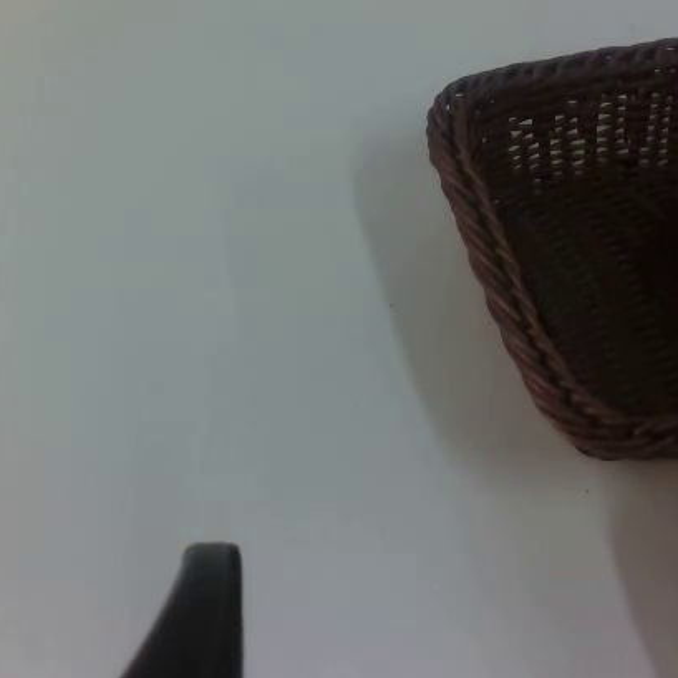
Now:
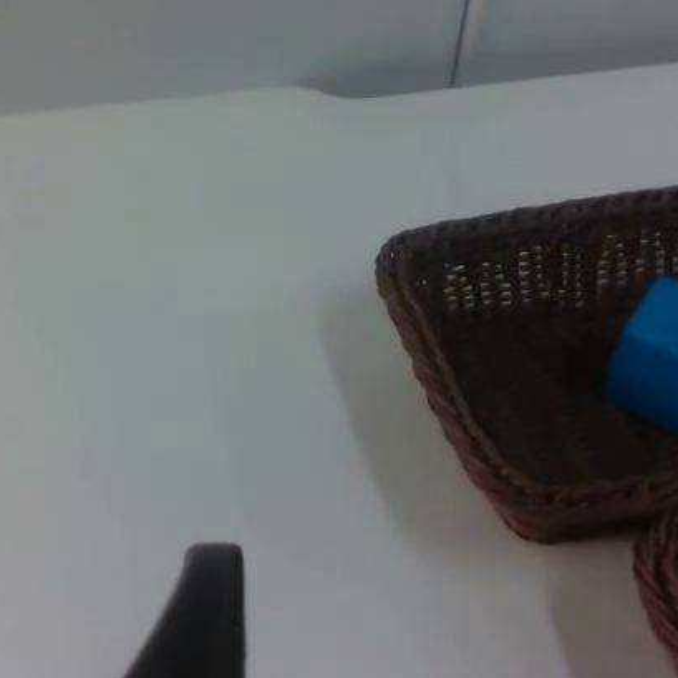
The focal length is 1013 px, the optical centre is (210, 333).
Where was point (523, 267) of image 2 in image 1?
[602, 121]
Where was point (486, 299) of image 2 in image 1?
[555, 158]
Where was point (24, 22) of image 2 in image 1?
out of view
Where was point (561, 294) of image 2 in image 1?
[643, 152]
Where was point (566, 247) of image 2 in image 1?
[655, 97]
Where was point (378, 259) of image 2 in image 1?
[431, 114]
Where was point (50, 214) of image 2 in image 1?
[37, 38]
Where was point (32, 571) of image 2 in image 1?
[23, 483]
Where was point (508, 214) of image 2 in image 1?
[592, 56]
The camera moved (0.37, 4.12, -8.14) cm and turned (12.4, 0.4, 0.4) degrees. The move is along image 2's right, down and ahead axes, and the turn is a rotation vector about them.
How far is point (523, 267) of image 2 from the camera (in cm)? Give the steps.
Match in image 1: (602, 121)
Lens distortion: small
With the camera's turn undone = (602, 121) rotated by (-12.4, -0.4, -0.4) degrees = (585, 341)
Parallax in y = 341 - 267 = 74 px
Pixels from centre = 341 - 333 = 8 px
Depth = (focal length * move down - pixels from centre * move ahead) / parallax = (1013 * 4.12 - 8 * (-8.14)) / 74 = (4173.56 - (-65.12)) / 74 = 4238.68 / 74 = 57.3 cm
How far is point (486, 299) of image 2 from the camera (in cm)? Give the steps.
Match in image 1: (555, 158)
Lens distortion: small
With the camera's turn undone = (555, 158) rotated by (-12.4, -0.4, -0.4) degrees = (542, 377)
Parallax in y = 377 - 299 = 78 px
Pixels from centre = 377 - 333 = 44 px
Depth = (focal length * move down - pixels from centre * move ahead) / parallax = (1013 * 4.12 - 44 * (-8.14)) / 78 = (4173.56 - (-358.16)) / 78 = 4531.72 / 78 = 58.1 cm
